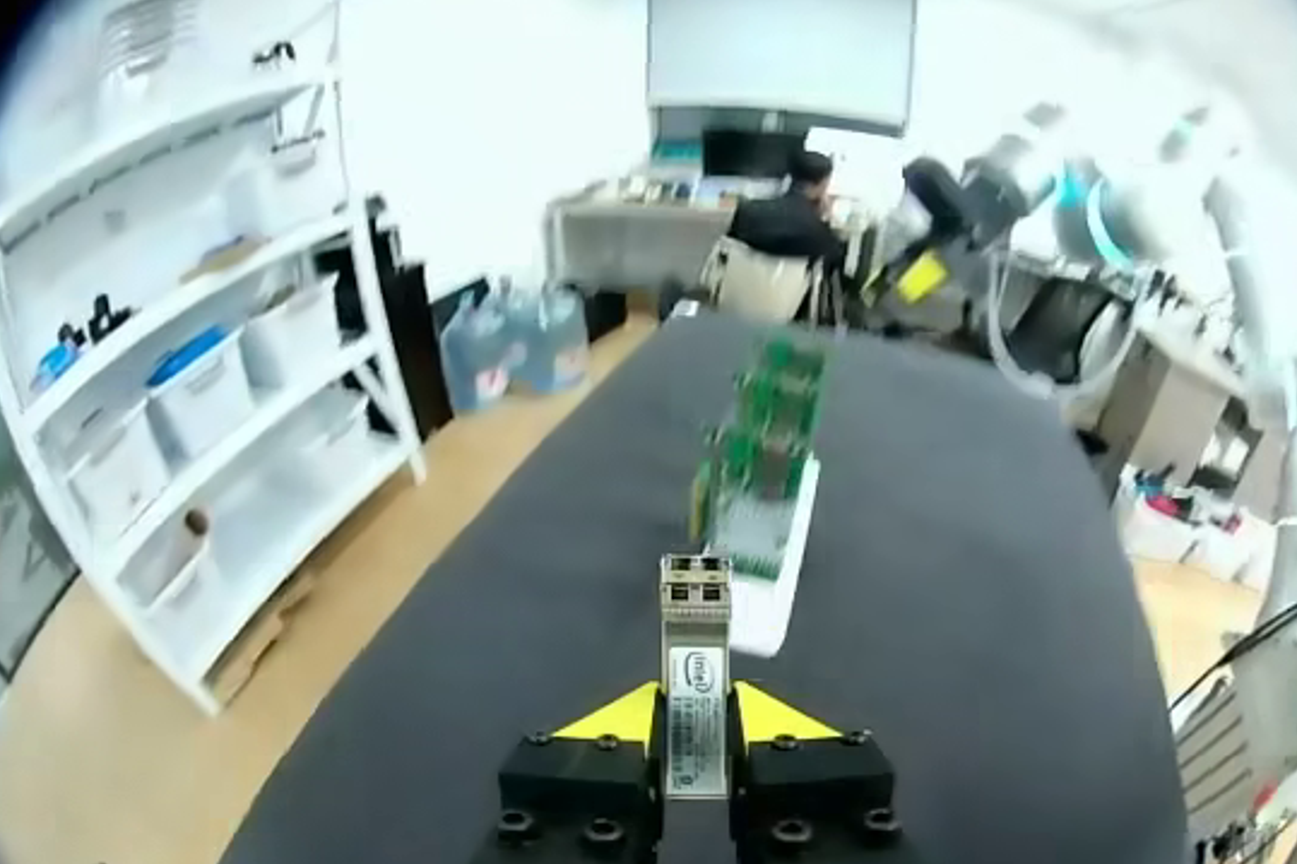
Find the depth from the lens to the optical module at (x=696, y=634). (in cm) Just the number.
11
